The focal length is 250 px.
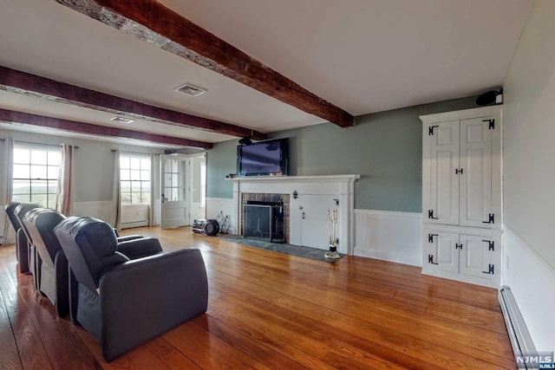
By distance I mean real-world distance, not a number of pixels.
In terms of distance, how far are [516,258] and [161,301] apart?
3012 mm

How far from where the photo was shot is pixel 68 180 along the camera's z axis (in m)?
5.87

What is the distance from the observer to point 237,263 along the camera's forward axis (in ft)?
12.6

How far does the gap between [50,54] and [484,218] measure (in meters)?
4.87

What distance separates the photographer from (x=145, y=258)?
78.9 inches

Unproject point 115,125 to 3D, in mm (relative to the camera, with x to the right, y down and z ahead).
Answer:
(-3182, -1177, 4980)

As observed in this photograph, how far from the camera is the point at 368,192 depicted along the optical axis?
4.23m

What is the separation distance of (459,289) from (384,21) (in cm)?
294

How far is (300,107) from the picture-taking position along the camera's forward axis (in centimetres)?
330

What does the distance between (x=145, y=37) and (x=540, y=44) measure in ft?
8.40

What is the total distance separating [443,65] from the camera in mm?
2516

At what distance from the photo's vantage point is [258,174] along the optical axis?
5.56 meters

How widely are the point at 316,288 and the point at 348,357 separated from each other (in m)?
1.14

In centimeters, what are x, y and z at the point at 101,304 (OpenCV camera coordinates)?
(-119, 81, 172)

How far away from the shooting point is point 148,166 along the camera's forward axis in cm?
751

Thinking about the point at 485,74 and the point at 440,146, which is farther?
the point at 440,146

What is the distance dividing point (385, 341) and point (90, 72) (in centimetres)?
375

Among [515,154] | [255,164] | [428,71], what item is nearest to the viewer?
[515,154]

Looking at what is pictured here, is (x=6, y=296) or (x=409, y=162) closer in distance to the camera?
(x=6, y=296)

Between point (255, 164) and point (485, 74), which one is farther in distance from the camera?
point (255, 164)

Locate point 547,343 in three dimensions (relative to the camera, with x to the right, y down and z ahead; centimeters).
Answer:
(150, 88, 141)

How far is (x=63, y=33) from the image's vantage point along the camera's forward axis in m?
1.97

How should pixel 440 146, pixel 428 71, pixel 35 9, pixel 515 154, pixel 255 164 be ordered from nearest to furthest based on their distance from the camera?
1. pixel 35 9
2. pixel 515 154
3. pixel 428 71
4. pixel 440 146
5. pixel 255 164
